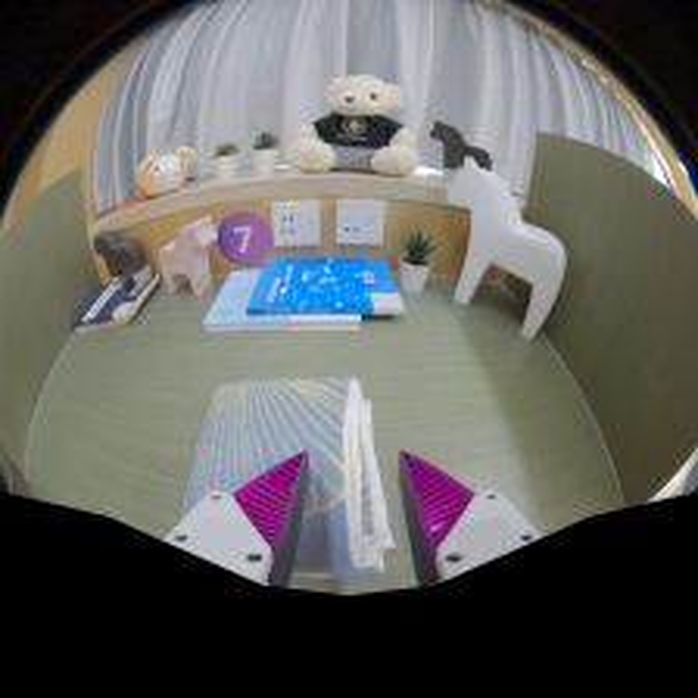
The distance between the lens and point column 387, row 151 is 40.0 centimetres.
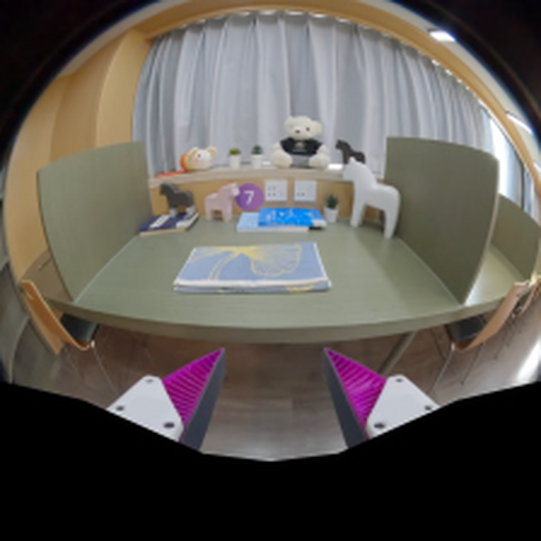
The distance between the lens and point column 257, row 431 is 76.3 centimetres.
